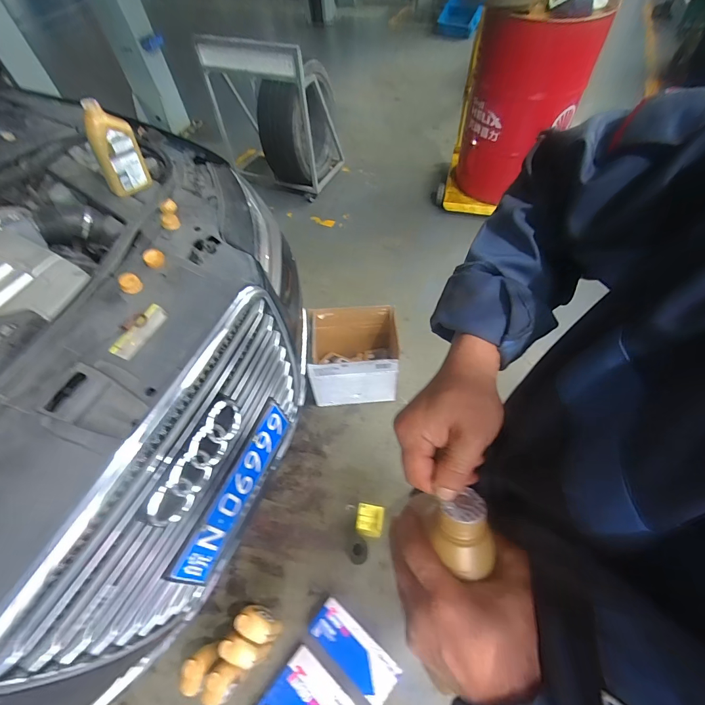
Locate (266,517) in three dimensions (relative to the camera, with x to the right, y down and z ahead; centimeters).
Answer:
(-30.9, 59.5, 132.1)

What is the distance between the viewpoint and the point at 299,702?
1.03m

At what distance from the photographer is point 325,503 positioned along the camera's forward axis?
1364mm

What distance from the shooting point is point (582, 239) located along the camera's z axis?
278 mm

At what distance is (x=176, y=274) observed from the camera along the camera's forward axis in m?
0.87

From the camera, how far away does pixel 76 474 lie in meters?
0.64

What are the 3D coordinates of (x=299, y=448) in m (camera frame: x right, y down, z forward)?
(-0.213, 0.382, 1.457)

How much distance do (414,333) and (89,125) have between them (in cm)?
128.3

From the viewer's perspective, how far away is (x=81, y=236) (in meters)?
1.03

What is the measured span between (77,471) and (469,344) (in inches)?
27.53

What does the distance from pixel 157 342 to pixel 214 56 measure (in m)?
1.90

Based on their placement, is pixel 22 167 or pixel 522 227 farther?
pixel 22 167

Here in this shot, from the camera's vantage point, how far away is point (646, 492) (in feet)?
0.64

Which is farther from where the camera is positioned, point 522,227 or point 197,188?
point 197,188

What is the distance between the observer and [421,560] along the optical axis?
290 millimetres

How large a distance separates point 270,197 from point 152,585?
6.503 feet

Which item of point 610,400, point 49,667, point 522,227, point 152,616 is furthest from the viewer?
point 152,616

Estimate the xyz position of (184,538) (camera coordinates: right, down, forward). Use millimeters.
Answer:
(-355, 394, 777)

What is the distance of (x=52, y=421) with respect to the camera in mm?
661

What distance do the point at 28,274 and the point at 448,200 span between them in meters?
2.01

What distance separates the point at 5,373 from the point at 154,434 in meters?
0.31

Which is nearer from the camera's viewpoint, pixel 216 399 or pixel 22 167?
pixel 216 399

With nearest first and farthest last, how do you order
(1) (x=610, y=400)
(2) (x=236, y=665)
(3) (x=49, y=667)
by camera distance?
(1) (x=610, y=400)
(3) (x=49, y=667)
(2) (x=236, y=665)
